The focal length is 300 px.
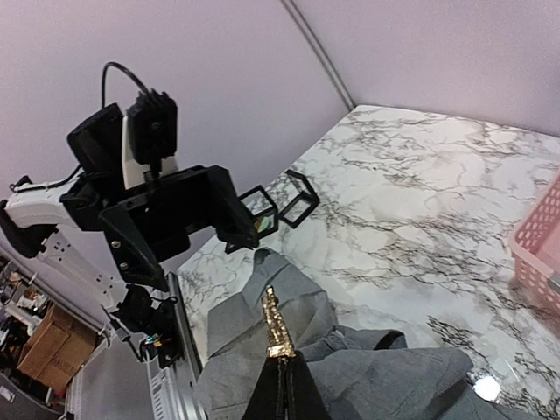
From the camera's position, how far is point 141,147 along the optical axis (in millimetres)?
205

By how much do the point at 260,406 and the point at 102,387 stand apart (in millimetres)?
833

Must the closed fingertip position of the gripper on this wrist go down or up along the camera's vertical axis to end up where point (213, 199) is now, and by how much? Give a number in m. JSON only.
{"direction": "up", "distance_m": 0.060}

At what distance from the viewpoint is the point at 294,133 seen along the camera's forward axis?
2.694ft

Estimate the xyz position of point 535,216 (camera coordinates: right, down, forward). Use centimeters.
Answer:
(27.7, 0.8, 24.3)

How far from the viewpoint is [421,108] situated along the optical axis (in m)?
0.628

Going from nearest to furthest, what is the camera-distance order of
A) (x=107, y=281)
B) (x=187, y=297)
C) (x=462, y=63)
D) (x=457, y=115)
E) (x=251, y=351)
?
(x=251, y=351), (x=462, y=63), (x=107, y=281), (x=457, y=115), (x=187, y=297)

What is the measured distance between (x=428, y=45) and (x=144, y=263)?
58.7 centimetres

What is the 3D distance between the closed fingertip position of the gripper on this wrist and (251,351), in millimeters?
341

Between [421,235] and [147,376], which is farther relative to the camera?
[147,376]

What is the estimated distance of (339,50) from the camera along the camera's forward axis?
0.706 m

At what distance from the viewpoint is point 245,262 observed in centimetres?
61.4

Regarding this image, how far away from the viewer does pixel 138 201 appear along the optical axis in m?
0.225

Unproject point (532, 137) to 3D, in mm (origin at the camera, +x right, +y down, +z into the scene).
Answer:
(435, -123, 381)

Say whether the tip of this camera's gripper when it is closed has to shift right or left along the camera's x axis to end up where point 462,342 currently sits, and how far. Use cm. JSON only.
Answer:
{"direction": "right", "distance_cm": 20.4}

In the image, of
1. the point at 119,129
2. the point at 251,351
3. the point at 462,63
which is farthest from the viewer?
the point at 462,63

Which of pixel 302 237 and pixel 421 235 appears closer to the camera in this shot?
pixel 421 235

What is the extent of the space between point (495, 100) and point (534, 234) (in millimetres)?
305

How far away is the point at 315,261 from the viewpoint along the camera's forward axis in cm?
50.5

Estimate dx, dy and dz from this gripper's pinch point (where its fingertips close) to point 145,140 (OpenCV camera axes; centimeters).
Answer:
(-10.2, -10.4, 11.0)

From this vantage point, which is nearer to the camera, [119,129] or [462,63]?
[119,129]

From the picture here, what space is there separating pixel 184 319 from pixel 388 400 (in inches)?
20.07

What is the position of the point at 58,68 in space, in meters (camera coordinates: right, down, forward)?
(-0.503, -0.315, 0.490)

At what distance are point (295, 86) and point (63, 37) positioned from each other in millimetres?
613

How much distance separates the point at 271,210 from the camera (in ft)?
2.225

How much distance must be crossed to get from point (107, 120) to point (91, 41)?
0.468 metres

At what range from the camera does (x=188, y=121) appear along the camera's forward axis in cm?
67.9
